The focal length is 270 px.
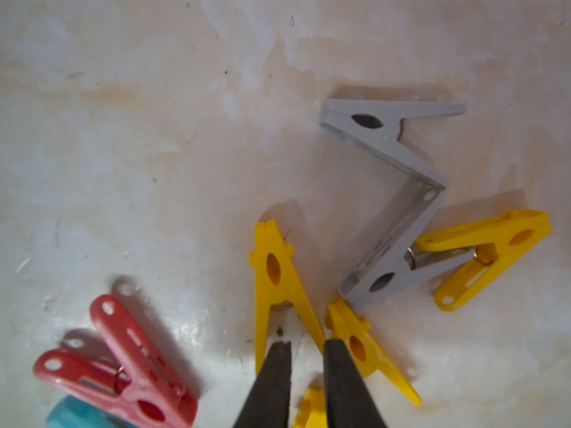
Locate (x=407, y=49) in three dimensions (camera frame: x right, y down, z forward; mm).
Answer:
(49, -61, 105)

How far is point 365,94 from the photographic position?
106 millimetres

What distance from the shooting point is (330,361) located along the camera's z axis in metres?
0.08

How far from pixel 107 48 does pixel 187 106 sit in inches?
1.21

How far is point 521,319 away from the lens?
125mm

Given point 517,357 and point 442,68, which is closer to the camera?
point 442,68

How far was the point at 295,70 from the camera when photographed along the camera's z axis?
103mm

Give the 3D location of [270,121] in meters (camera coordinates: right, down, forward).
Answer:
(-0.005, -0.033, 0.104)

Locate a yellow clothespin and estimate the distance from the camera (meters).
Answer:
[309, 419], 0.110 meters

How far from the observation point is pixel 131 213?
105 mm

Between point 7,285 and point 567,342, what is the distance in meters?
0.25

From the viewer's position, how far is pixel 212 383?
0.12 m

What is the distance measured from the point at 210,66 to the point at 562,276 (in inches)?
7.13

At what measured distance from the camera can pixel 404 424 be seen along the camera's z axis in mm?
126

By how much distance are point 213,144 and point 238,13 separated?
0.04 meters

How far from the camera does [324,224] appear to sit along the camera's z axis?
0.365ft

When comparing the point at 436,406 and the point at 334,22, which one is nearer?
the point at 334,22
